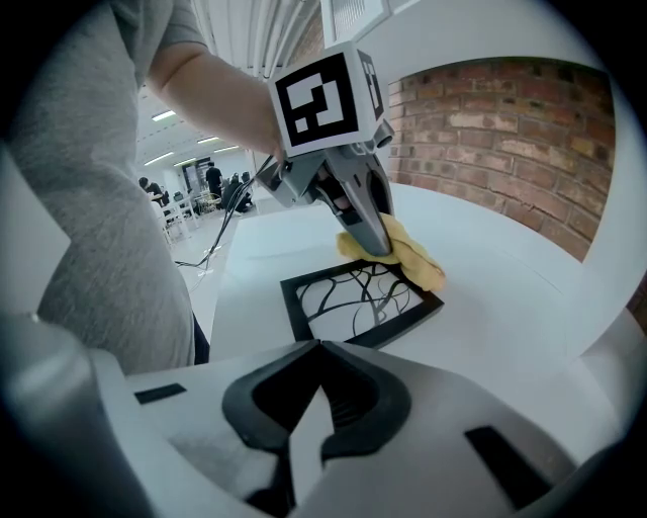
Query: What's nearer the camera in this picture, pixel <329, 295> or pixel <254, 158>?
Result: pixel <329, 295>
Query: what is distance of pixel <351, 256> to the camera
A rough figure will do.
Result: 21cm
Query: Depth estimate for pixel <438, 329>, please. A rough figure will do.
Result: 12cm
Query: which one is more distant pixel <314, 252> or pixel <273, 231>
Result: pixel <273, 231>
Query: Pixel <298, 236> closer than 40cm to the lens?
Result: yes
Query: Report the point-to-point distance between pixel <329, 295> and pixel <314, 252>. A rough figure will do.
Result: 10cm
